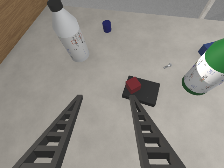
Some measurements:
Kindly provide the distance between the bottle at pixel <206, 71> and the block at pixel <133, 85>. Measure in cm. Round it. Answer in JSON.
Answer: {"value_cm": 15}
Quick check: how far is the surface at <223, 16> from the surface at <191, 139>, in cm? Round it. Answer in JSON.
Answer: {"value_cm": 201}
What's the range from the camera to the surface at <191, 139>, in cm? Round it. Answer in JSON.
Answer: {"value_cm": 28}
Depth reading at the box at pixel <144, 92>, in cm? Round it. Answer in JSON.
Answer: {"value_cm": 32}
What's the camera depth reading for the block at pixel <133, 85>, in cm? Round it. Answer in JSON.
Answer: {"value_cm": 30}
